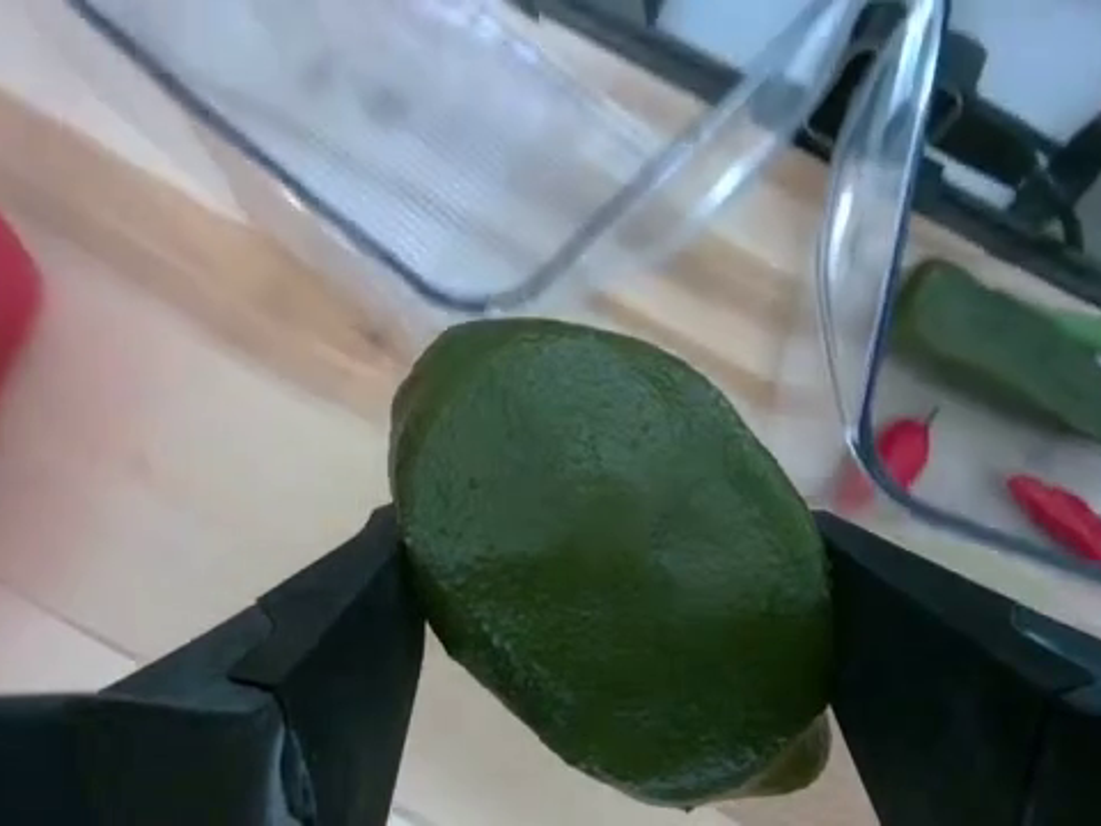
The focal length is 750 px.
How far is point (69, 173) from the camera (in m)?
0.256
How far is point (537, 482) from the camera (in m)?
0.093
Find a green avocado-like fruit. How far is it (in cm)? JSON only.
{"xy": [618, 549], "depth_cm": 9.1}
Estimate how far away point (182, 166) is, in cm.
26.2
